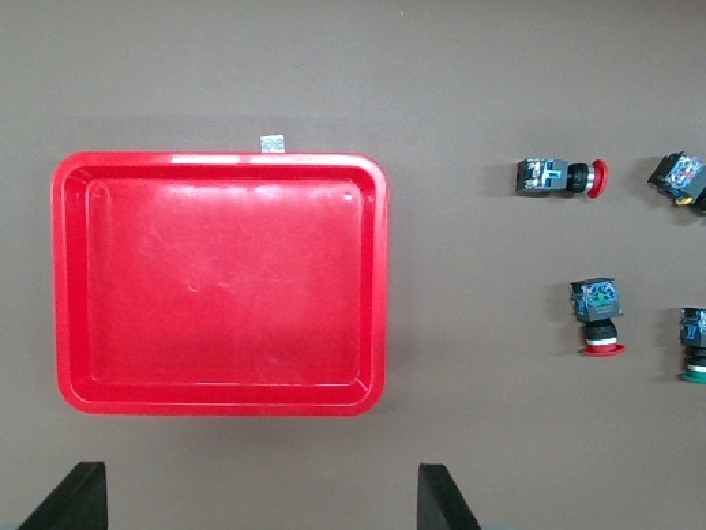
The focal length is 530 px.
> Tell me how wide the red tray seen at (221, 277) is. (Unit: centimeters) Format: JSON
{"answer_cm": 32.9}
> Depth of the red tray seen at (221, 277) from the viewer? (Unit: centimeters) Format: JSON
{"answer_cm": 55.3}
